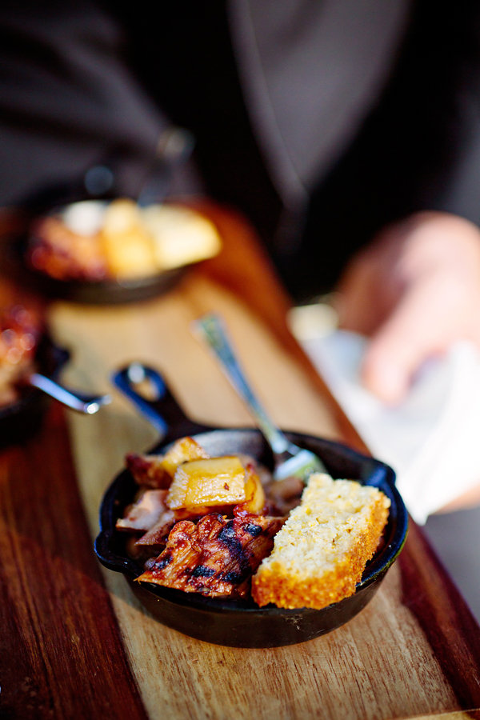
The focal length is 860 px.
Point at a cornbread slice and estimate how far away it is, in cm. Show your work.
Position in the image: (322, 545)
Edges: (266, 604), (370, 487)
Size in pixels = √((370 − 266)² + (604 − 487)²) = 157 px
Physical size ≈ 5.0 cm
Depth = focal length × physical size / size in pixels = 860 × 5.0 / 157 = 27.4 cm
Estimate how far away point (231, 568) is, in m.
0.276
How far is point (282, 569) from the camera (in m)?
0.262
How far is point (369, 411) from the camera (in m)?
0.477
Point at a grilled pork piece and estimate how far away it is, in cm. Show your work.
Position in the image: (214, 554)
Edges: (138, 579), (282, 523)
Size in pixels = √((282 − 138)² + (579 − 523)²) = 155 px
Physical size ≈ 5.0 cm
Depth = focal length × physical size / size in pixels = 860 × 5.0 / 155 = 27.7 cm
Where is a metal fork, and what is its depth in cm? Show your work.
Position in the image: (270, 430)
Edges: (201, 318), (305, 480)
Size in pixels = √((305 − 201)² + (480 − 318)²) = 193 px
Physical size ≈ 7.8 cm
Depth = focal length × physical size / size in pixels = 860 × 7.8 / 193 = 34.8 cm
